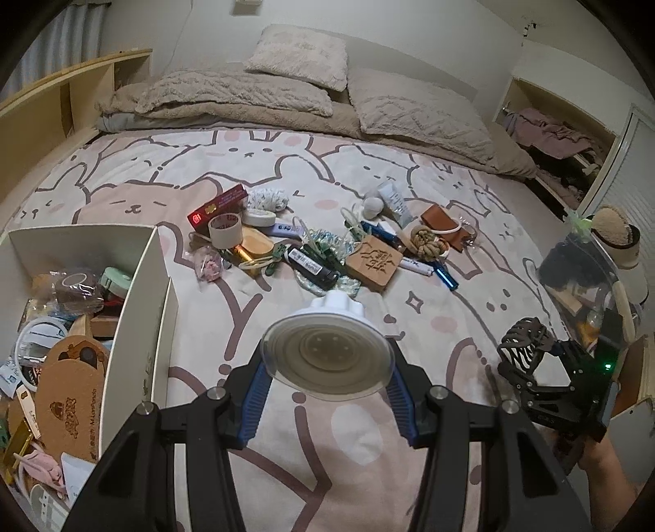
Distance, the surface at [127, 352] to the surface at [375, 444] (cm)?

22.1cm

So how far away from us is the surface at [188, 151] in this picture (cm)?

49.1cm

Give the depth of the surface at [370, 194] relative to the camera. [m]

0.455m

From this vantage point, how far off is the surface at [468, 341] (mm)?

304mm

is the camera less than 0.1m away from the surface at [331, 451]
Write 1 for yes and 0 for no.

0

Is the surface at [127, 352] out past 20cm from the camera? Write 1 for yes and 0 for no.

0

